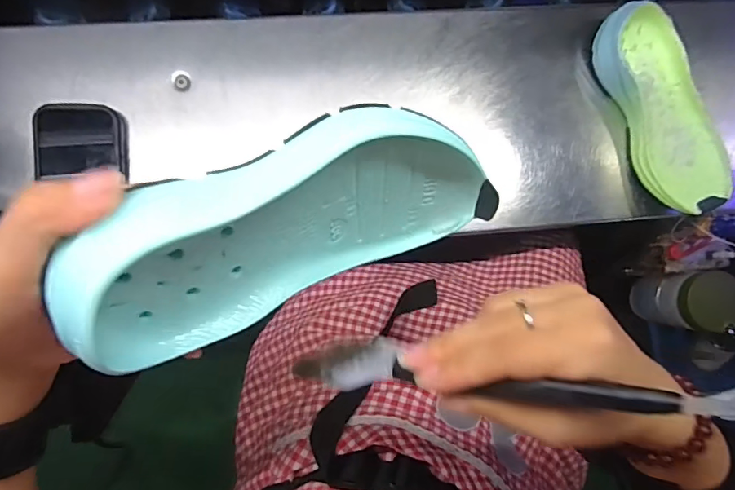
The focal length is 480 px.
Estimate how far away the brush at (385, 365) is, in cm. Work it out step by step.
Edges: (295, 362), (681, 397)
Actual size across the view ≈ 17.7 cm
Apparent size = sqrt((681 - 295)^2 + (397 - 362)^2) = 388 px
Distance from the camera = focal length * actual size / apparent size = 480 * 17.7 / 388 = 21.9 cm
